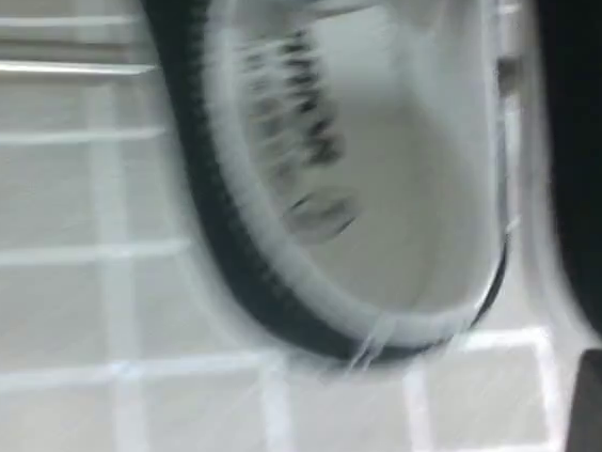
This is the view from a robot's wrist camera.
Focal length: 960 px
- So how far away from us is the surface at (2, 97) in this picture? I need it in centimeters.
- 33 centimeters
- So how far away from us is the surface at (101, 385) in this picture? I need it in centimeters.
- 32 centimeters
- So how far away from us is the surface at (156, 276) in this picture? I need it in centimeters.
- 33 centimeters
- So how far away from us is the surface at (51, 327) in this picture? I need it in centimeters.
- 32 centimeters
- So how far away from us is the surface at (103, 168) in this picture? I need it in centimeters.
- 33 centimeters
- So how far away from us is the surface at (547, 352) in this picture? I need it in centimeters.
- 35 centimeters
